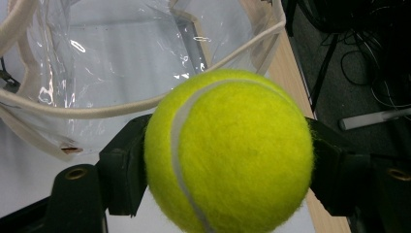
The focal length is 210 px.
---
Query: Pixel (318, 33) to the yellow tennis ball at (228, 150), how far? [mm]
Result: 1654
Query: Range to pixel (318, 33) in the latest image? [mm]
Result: 1417
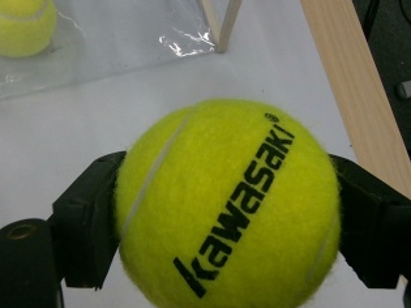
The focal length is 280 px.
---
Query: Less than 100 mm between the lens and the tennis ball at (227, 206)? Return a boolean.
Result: true
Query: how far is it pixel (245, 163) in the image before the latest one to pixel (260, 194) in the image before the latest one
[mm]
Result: 10
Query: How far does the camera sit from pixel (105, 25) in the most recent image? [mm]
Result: 268
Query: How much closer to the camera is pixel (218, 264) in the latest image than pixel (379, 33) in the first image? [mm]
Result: 1467
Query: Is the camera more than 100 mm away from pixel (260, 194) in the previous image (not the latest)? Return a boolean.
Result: false
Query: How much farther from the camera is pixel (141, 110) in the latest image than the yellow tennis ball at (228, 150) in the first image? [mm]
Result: 205
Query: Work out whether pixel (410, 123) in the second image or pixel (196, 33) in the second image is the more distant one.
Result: pixel (410, 123) in the second image
